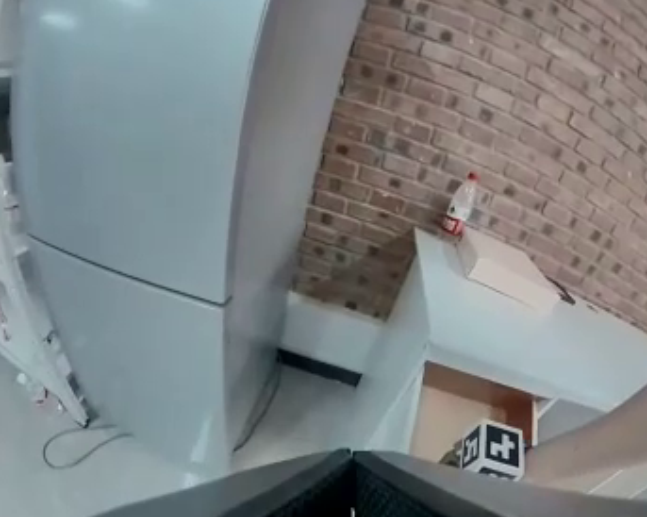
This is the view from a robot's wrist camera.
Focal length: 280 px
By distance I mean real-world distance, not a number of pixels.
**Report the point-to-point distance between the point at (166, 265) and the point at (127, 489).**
Roughly 73.3 cm in a straight line.

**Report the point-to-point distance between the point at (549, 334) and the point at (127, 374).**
Roughly 100.2 cm in a straight line.

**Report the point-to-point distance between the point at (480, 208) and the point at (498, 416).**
Roughly 63.8 cm in a straight line.

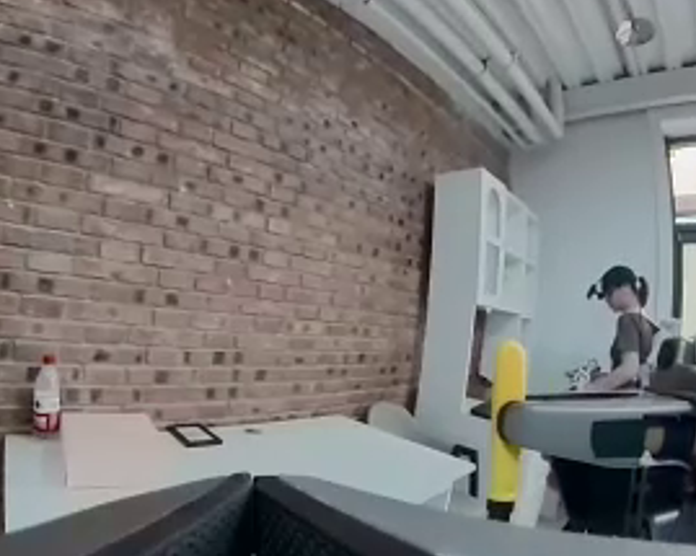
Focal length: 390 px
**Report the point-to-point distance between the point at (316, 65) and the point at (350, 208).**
Roughly 60.8 cm in a straight line.

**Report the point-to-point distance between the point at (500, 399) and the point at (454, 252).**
Roughly 175.2 cm in a straight line.

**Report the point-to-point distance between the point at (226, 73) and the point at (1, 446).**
Roughly 134.0 cm in a straight line.

